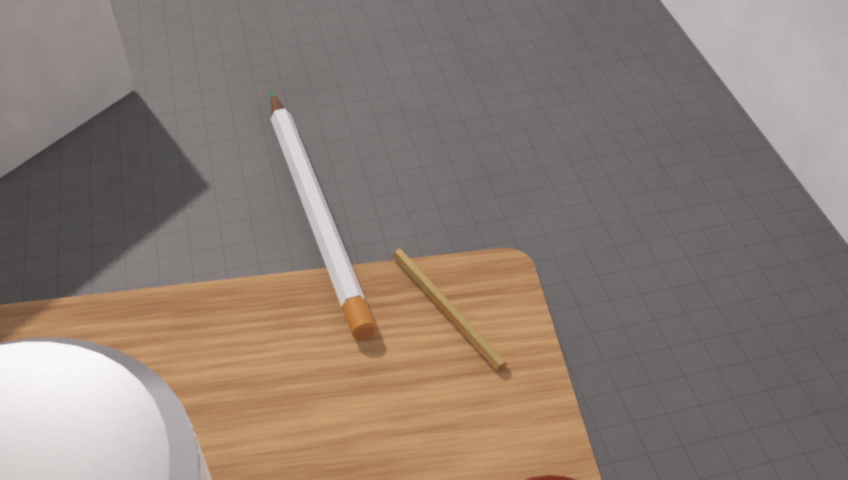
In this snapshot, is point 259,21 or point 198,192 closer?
point 198,192

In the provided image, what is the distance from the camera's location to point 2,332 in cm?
31.4

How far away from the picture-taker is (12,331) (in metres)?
0.314

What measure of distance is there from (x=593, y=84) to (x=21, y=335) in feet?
0.859

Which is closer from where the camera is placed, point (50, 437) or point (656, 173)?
point (50, 437)

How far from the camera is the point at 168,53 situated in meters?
0.425

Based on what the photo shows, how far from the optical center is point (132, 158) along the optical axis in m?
0.376

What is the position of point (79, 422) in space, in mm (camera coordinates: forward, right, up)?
(152, -58, -31)

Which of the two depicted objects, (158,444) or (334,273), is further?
(334,273)

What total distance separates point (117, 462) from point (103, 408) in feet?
0.037

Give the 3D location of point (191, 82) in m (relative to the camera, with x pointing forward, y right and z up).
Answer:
(0.410, -0.107, 0.072)

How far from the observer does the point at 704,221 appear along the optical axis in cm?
35.3

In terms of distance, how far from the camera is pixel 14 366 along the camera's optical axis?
0.522ft

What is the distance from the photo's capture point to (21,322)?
31.7cm

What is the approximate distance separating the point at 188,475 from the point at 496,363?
16.6 centimetres

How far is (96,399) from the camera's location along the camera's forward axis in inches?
6.09
